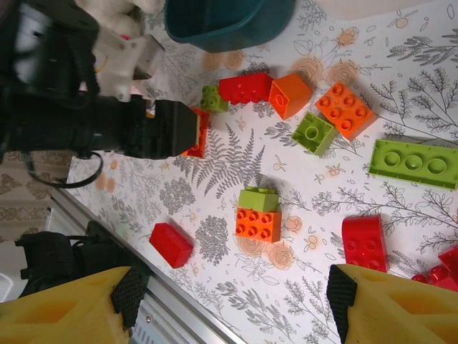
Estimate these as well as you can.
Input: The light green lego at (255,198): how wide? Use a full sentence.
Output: The width across the light green lego at (255,198) works out to 0.024 meters.
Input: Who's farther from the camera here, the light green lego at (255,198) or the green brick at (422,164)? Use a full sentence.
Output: As for the light green lego at (255,198) and the green brick at (422,164), the farther away is the light green lego.
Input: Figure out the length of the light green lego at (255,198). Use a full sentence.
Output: Along its longest axis, the light green lego at (255,198) measures 0.042 meters.
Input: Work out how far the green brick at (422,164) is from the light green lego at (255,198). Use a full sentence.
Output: The actual distance between the green brick at (422,164) and the light green lego at (255,198) is close to 0.152 meters.
